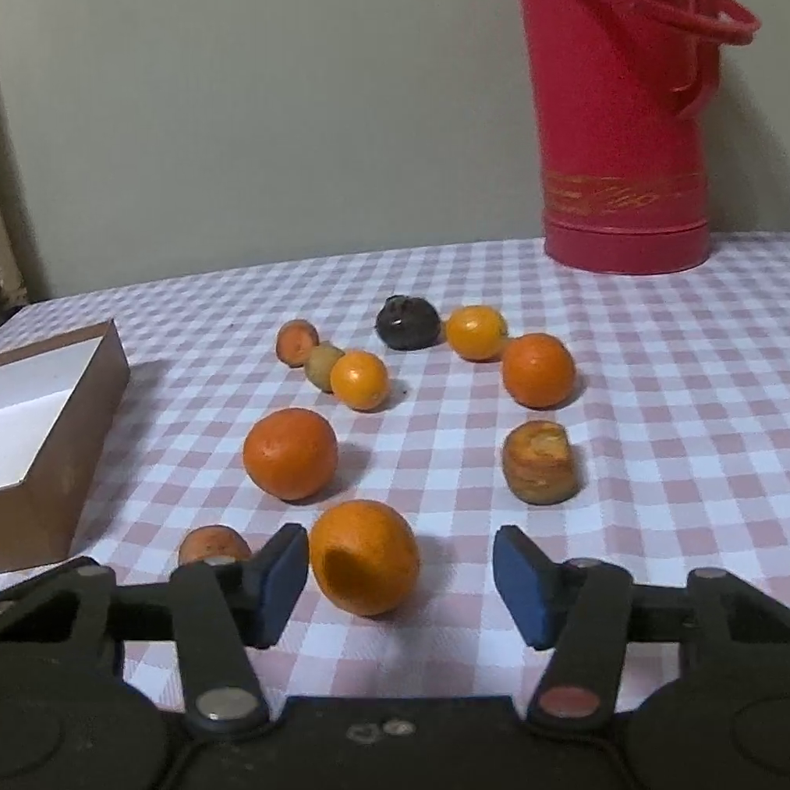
1. Suppose the picture is reflected across a vertical line. Would the dark fruit seen at 409,321 then sit to the right or left of the red thermos?
Right.
2. Reading this photo right to left, which comes first, the red thermos or the big orange seen at 290,454?
The red thermos.
3. Once the photo is flipped top to bottom, which side of the frame holds the brownish chunk, left or right?
Right.
4. To centre the brownish chunk, which direction would be productive to pan, right or left?
Right.
5. A point further along the ray from the dark fruit seen at 409,321 past the big orange seen at 290,454 lies on which side of the big orange seen at 290,454, left or right?
Left.
6. To make 'the brownish chunk is ___ the camera than the red thermos' true, which would you put in the blank, farther from or closer to?
Closer to.
